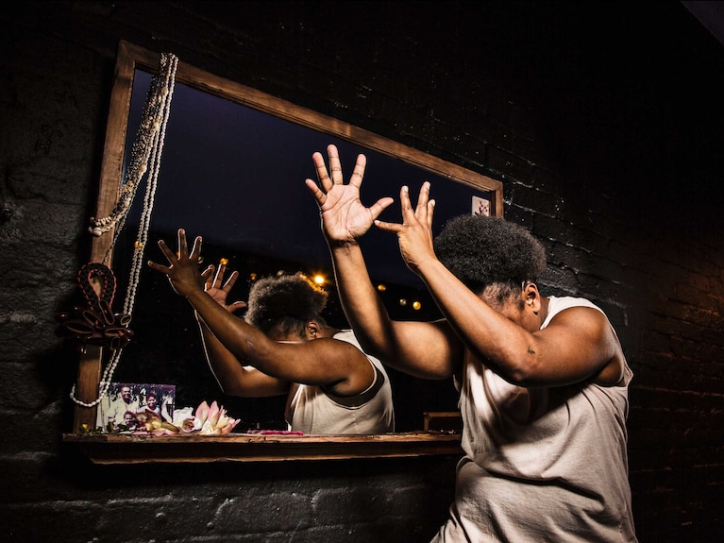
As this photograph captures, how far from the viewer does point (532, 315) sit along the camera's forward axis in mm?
1652

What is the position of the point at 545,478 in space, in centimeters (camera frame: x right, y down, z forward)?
(48, 55, 145)

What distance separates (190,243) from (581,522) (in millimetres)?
1316

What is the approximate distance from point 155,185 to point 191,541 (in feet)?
3.26

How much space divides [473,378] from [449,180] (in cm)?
91

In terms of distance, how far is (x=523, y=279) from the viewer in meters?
1.67

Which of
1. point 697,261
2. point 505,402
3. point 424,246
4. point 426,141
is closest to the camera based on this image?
point 424,246

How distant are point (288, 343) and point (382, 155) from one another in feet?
2.65

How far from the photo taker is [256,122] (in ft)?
5.87

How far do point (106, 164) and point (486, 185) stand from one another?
1.48 metres

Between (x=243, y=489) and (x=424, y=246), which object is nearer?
(x=424, y=246)

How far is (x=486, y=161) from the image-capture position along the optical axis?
247 cm

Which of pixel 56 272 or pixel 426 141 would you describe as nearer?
pixel 56 272

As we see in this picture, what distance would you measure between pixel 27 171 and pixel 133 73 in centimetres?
38

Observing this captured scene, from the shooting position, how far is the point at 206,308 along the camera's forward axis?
1.59 m

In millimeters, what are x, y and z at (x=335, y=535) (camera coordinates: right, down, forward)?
(-84, 847, 1782)

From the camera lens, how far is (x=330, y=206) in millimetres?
1483

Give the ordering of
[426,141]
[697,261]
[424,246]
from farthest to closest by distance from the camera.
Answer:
[697,261], [426,141], [424,246]

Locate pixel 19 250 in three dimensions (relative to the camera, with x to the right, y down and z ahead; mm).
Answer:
(-862, -52, 1426)

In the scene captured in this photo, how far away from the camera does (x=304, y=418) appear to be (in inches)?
67.9

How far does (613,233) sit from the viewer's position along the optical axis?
2981 mm

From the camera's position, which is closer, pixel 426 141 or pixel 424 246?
pixel 424 246

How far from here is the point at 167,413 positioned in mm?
1531
